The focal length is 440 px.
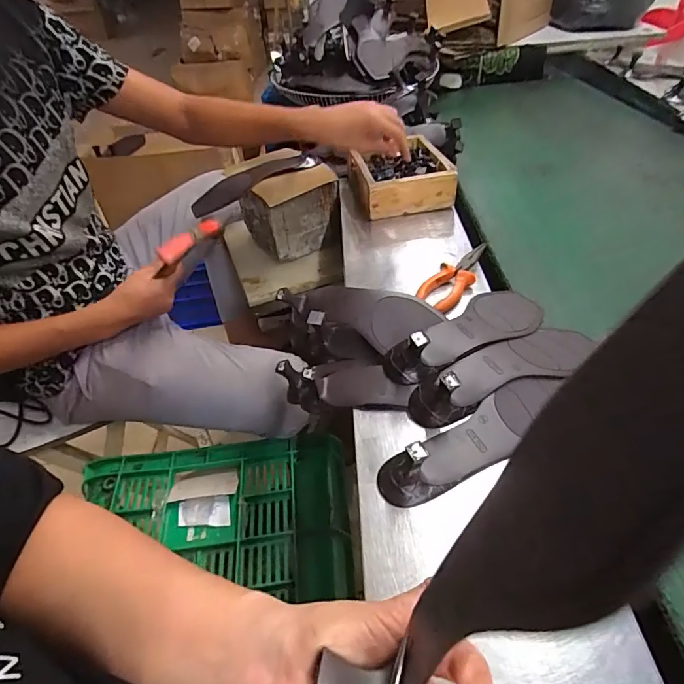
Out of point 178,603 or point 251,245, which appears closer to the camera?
point 178,603

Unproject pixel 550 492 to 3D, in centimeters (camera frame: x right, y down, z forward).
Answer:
(7.2, 5.2, 15.4)

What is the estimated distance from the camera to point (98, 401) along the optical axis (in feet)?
2.251

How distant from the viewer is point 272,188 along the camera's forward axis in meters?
0.789

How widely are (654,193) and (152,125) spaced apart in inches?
35.31

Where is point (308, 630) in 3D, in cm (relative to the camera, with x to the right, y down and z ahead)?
(-1.7, 14.6, 22.4)

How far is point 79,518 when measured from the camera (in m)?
0.298

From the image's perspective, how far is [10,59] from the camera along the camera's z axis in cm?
54.3

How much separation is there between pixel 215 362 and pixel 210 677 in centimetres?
46.1

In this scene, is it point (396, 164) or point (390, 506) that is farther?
point (396, 164)

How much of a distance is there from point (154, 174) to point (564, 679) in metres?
1.543

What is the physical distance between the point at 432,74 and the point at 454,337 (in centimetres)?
94.1

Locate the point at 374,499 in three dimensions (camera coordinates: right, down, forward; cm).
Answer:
(3.0, 14.5, 40.6)

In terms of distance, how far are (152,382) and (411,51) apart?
0.979 metres

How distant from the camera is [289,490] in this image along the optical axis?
650mm

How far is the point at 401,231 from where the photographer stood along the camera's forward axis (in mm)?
714

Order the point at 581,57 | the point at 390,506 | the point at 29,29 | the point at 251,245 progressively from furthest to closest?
the point at 581,57 → the point at 251,245 → the point at 29,29 → the point at 390,506

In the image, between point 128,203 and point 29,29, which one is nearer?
point 29,29

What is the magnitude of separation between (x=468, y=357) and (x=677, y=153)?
2.677ft

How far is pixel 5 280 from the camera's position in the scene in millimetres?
577

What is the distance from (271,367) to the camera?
2.037 ft

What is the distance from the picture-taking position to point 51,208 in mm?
594

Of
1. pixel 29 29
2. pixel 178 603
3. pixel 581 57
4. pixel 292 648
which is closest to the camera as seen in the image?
pixel 292 648
